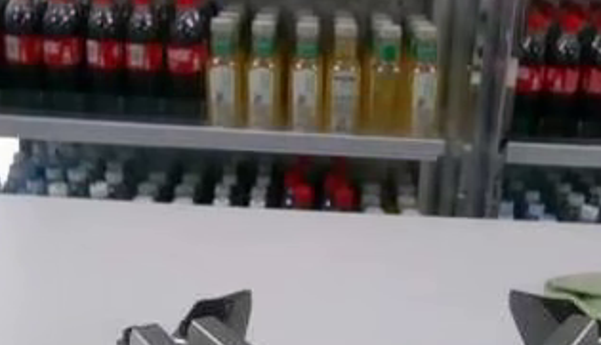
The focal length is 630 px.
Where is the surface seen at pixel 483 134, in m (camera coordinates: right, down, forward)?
(0.308, -0.064, 1.033)

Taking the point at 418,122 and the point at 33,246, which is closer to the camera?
the point at 33,246

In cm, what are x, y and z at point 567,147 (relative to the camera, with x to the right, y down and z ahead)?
(49.4, -4.5, 112.7)

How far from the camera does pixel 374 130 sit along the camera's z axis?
1.158m

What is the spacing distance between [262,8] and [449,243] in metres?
0.805

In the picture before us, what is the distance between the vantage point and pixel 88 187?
123.9cm

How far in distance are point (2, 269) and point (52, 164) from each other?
0.914 m

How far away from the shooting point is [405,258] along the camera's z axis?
1.763 feet

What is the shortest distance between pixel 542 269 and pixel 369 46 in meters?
0.718

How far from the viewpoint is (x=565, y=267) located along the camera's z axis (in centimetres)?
53.0

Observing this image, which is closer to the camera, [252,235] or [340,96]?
[252,235]

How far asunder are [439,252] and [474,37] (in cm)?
56.5

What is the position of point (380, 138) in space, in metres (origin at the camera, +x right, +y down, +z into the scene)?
(0.146, -0.062, 1.130)

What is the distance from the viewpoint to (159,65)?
3.708ft

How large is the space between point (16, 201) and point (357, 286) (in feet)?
1.120

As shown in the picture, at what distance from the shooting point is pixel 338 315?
45.3cm

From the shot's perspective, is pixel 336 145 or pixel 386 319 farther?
pixel 336 145

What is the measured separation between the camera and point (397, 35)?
1.111 m

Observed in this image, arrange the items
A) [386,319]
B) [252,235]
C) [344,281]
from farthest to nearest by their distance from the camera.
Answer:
[252,235] > [344,281] > [386,319]

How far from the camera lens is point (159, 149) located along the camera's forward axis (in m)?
1.398

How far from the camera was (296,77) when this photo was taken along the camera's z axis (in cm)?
112.6

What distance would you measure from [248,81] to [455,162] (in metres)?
0.396

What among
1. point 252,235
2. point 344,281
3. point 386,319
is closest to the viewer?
point 386,319
